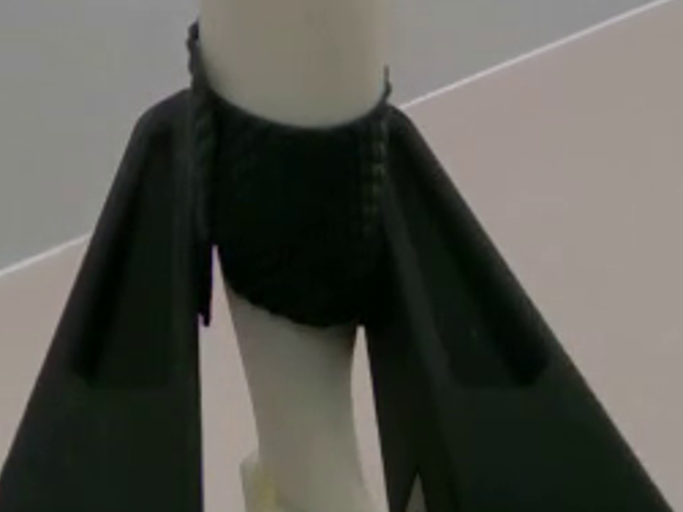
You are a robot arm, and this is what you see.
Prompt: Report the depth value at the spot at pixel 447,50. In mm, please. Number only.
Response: 786

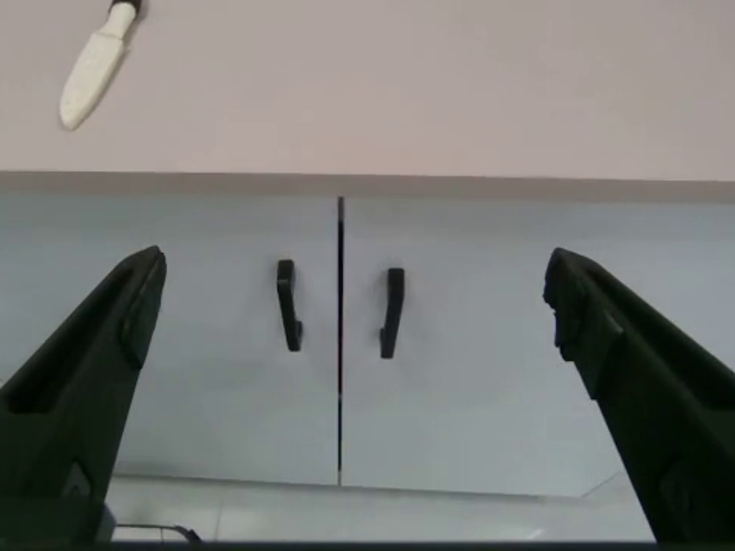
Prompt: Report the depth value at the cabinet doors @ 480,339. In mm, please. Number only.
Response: 430

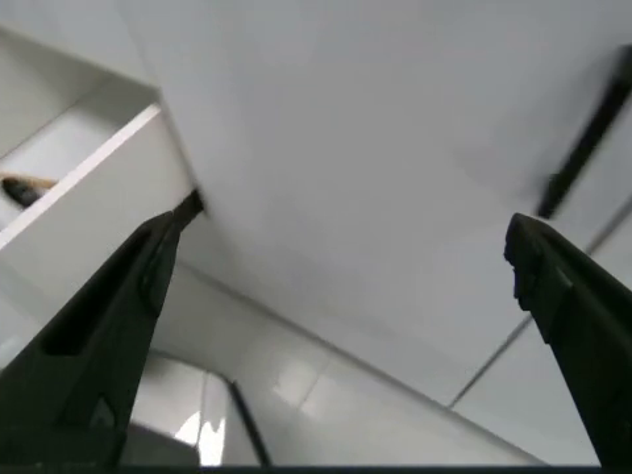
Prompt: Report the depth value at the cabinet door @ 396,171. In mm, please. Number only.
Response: 315

